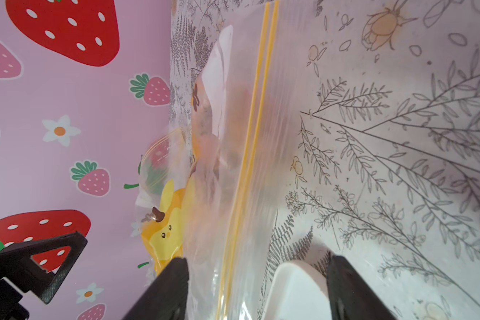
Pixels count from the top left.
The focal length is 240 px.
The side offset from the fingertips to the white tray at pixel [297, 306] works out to three centimetres right.
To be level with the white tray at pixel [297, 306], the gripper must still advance five centimetres.
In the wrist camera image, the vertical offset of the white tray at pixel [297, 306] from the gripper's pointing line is eleven centimetres down.
